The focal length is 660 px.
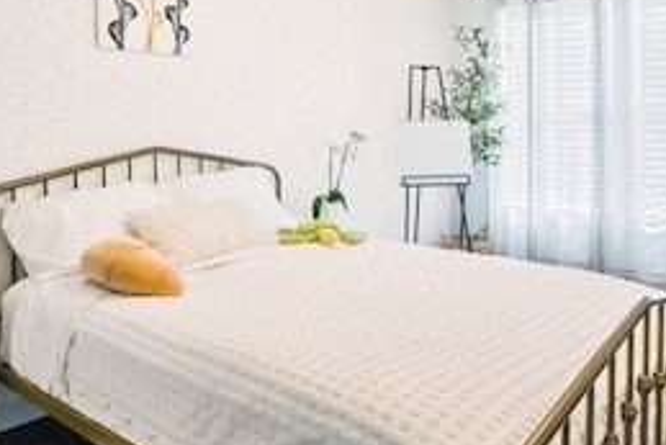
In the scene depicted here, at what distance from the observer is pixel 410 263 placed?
9.59 ft

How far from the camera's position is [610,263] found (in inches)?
190

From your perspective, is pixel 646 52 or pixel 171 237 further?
pixel 646 52

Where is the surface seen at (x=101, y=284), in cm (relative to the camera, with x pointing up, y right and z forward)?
(-21, -86, 246)

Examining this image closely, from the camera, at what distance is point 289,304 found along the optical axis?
2.30 metres

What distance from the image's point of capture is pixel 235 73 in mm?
3705

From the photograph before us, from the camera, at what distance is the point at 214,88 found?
3605mm

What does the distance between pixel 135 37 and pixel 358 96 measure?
1.89m

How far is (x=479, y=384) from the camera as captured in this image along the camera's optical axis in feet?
5.41

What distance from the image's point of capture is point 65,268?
2.64 m

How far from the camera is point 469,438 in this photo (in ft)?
4.66

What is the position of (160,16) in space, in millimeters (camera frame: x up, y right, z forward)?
(1066, -888, 3244)

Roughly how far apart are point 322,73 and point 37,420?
2.58m

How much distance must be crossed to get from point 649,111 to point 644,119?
0.20 feet

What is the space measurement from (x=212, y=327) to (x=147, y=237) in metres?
0.86

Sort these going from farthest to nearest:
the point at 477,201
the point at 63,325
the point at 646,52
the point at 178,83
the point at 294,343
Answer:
the point at 477,201, the point at 646,52, the point at 178,83, the point at 63,325, the point at 294,343

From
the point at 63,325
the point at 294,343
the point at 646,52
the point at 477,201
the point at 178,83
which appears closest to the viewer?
the point at 294,343

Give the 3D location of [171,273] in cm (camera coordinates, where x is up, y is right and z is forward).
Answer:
(-17, -59, 243)

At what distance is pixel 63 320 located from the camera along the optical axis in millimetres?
2369

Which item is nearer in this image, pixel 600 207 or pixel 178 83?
pixel 178 83

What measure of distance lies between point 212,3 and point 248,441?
2533 millimetres

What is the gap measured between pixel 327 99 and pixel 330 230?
1368mm

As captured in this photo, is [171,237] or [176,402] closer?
[176,402]
